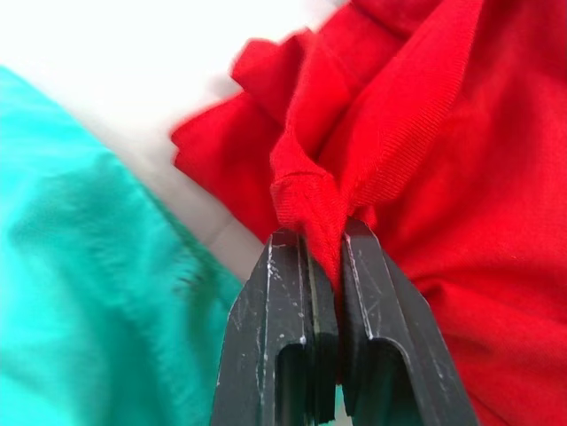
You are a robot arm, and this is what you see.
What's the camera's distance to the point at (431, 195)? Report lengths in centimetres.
10.3 centimetres
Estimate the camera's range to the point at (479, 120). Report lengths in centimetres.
11.3 centimetres
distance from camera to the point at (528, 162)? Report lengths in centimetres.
10.3 centimetres
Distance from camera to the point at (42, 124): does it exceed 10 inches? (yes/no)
No
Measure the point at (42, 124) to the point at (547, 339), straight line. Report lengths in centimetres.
16.4 centimetres
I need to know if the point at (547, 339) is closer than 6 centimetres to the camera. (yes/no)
No
